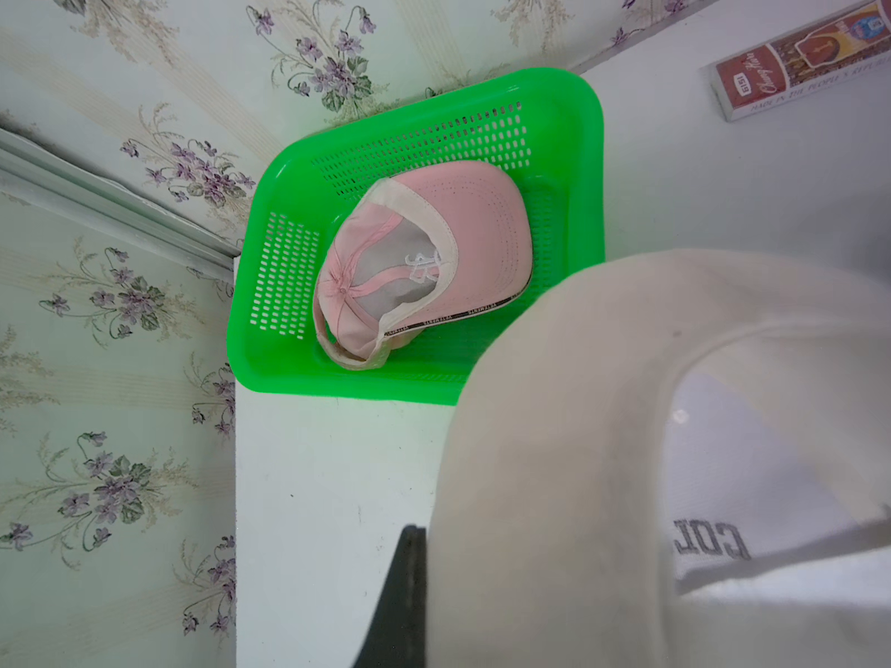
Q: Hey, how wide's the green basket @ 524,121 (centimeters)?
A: Around 26.6 cm, I'd say.
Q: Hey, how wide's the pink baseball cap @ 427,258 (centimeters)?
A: Around 25.4 cm, I'd say.
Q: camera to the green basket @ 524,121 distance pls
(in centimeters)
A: It's roughly 34.3 cm from the lens.
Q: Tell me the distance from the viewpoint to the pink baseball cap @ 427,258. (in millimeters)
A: Depth: 411 mm.
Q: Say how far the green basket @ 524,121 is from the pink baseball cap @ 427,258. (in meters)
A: Looks like 0.154 m.
